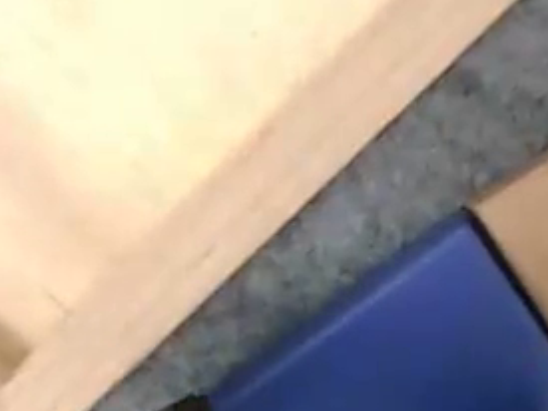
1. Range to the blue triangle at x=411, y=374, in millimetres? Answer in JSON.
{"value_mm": 120}
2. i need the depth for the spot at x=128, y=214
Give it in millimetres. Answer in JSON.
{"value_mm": 121}
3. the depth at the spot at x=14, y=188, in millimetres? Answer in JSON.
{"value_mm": 119}
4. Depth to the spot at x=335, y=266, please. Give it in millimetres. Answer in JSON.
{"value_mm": 126}
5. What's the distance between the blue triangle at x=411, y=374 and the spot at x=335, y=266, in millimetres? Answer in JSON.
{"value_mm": 18}
